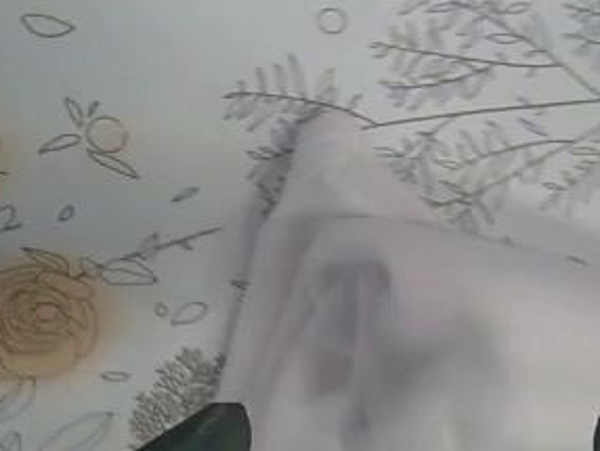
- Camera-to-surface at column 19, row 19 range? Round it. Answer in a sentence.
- Along the camera's viewing axis, the surface at column 19, row 19 is 17 centimeters out.
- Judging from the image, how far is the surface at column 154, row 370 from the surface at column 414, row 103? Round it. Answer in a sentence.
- The actual distance between the surface at column 154, row 370 and the surface at column 414, row 103 is close to 9 centimeters.
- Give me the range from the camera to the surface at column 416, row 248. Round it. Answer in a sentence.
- The surface at column 416, row 248 appears at a camera distance of 18 centimeters.
